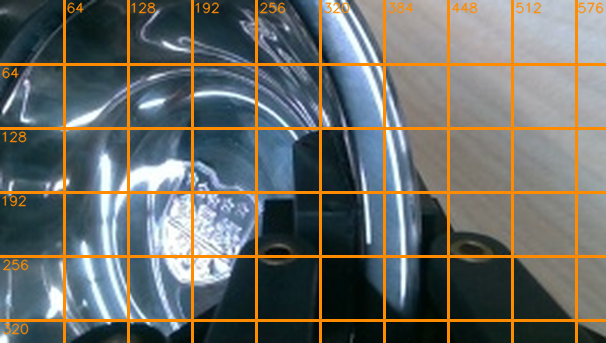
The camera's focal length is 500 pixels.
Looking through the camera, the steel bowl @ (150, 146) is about 17.4 cm away.
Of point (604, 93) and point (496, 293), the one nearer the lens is point (496, 293).
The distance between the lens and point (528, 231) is 14.9 cm.
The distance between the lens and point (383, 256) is 7.6 cm.
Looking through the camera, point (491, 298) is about 6.4 cm away.
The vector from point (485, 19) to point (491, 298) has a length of 12.5 cm.
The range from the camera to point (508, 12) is 16.2 cm.
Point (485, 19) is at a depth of 16.4 cm.
